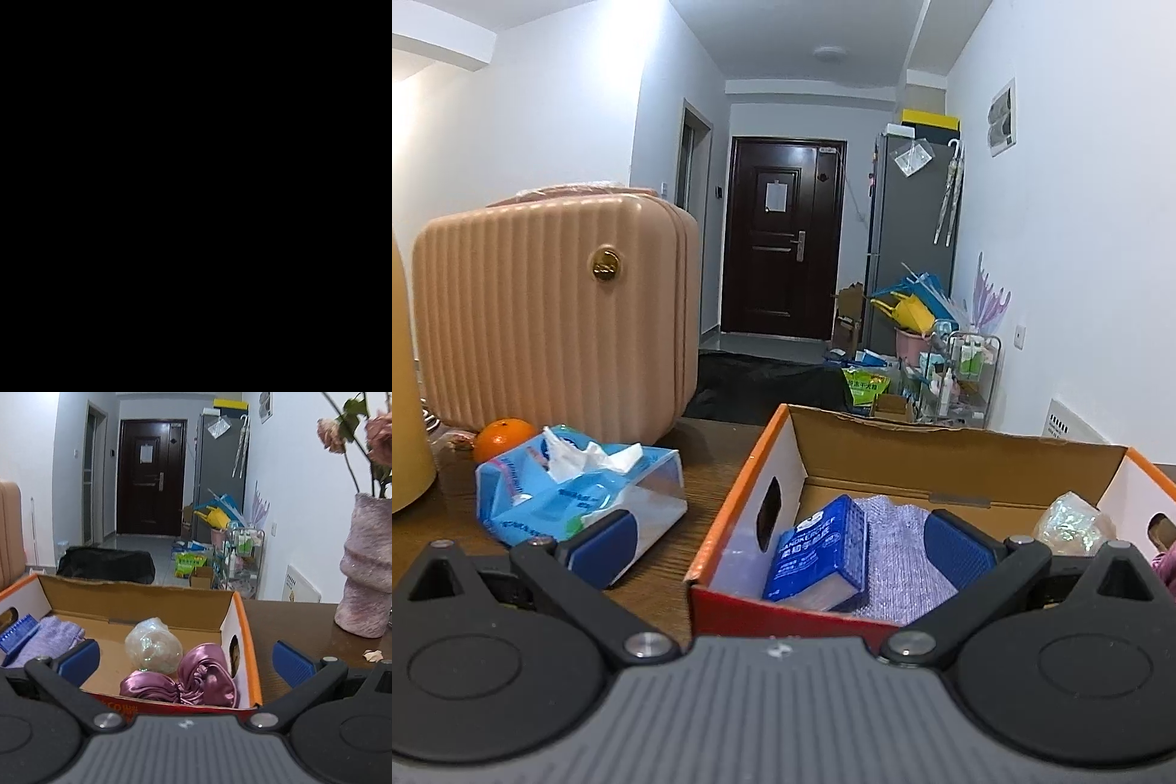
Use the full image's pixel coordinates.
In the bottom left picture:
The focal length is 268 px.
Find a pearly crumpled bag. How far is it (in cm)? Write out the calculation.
Position in the image: (153, 645)
Opposite edges: (130, 660), (177, 638)
Span in pixels = √((177 − 130)² + (660 − 638)²) = 52 px
True span ≈ 5.9 cm
Depth = focal length × true span ÷ span in pixels = 268 × 5.9 ÷ 52 = 30.4 cm
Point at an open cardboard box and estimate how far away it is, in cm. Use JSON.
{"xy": [136, 597], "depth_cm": 39.7}
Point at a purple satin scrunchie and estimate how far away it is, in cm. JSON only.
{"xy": [186, 681], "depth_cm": 22.4}
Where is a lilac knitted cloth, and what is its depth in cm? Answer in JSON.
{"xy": [50, 639], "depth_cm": 28.9}
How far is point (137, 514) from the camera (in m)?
4.663
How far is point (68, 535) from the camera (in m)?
2.937
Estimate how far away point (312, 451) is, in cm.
108.9
